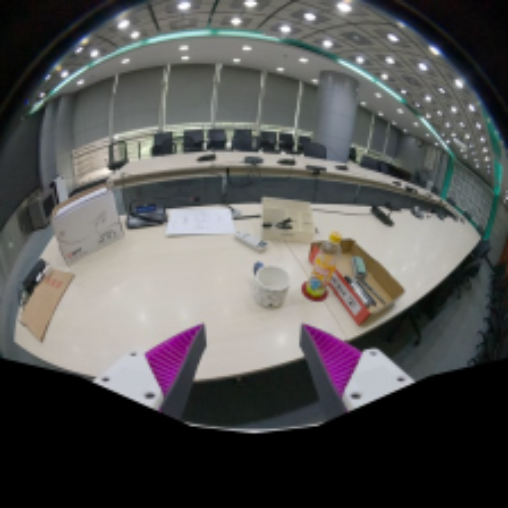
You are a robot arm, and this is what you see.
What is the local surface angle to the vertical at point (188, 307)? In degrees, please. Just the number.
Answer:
90
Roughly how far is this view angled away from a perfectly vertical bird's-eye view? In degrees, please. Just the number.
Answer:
52
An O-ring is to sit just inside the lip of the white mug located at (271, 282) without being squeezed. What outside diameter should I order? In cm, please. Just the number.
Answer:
8.4
